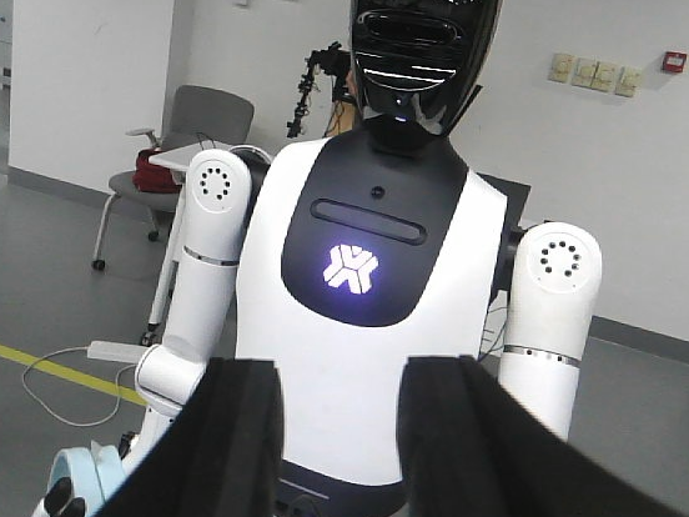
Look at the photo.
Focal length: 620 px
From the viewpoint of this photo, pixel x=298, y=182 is 28.7 inches away.
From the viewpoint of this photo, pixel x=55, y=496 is 18.9 inches away.
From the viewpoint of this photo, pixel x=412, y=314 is 26.3 inches away.
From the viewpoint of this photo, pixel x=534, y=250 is 27.9 inches away.
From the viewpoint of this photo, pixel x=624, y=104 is 125.3 inches away.
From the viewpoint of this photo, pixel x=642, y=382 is 123.9 inches away.
